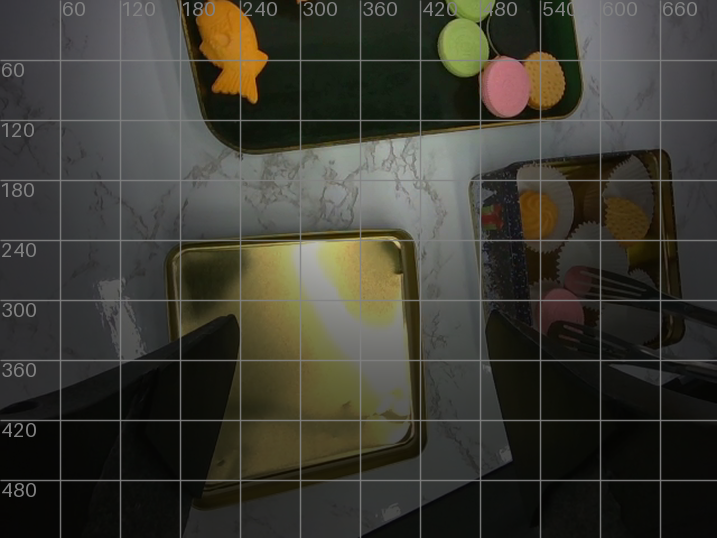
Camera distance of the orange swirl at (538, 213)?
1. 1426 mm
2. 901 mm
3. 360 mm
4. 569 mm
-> 3. 360 mm
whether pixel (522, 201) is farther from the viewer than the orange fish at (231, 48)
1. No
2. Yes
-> 2. Yes
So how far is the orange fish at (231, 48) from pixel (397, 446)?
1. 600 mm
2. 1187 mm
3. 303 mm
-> 3. 303 mm
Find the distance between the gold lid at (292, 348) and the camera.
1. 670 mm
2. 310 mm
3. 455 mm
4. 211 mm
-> 2. 310 mm
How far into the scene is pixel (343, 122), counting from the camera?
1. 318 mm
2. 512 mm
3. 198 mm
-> 1. 318 mm
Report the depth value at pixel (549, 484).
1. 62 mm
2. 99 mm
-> 2. 99 mm
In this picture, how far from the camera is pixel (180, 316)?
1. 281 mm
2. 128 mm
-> 1. 281 mm
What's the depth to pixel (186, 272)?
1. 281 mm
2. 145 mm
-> 1. 281 mm
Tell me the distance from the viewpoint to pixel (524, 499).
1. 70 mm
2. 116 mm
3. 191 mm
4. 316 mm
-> 2. 116 mm
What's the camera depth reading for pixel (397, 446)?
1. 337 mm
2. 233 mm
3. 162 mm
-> 1. 337 mm
